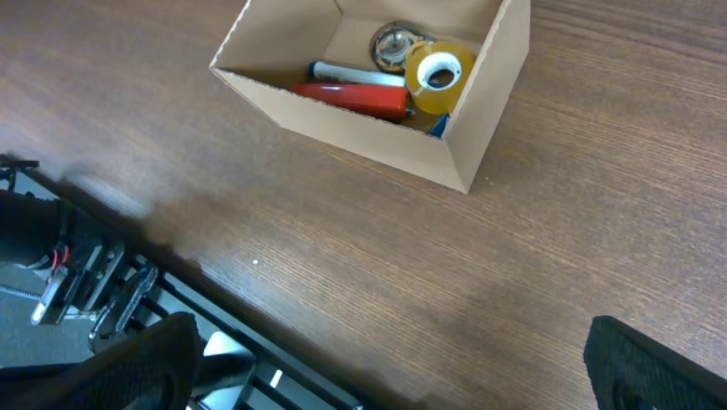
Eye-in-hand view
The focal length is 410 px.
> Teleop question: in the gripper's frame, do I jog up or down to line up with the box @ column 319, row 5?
Move the gripper up.
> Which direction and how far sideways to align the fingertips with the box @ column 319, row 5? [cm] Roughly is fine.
Best guess: 7 centimeters left.
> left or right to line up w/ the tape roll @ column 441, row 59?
I'm going with right.
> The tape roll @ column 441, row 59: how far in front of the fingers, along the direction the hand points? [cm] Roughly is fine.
I'd say 26 centimeters.
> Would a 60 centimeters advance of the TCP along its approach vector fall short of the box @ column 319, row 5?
no
